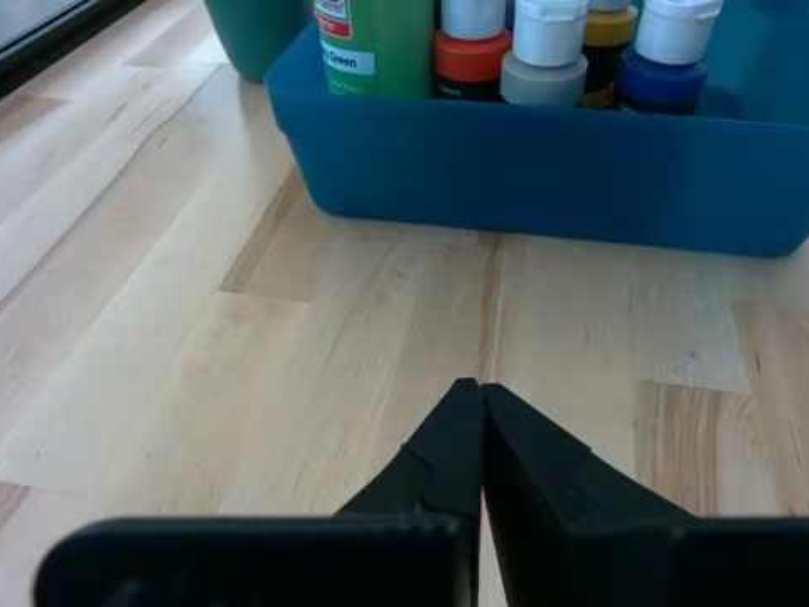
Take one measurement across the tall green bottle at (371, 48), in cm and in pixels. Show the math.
Real size ~ 4.5 cm
Endpoints: (322, 48), (430, 48)
Apparent size = 430 - 322 = 108 px
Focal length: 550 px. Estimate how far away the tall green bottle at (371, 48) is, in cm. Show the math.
Distance from the camera = focal length * real size / apparent size = 550 * 4.5 / 108 = 22.9 cm
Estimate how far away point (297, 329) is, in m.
0.23
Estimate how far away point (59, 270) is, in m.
0.25
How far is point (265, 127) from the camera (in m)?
0.34
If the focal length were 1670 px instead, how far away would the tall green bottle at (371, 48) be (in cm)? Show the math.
Distance from the camera = focal length * real size / apparent size = 1670 * 4.5 / 108 = 69.6 cm
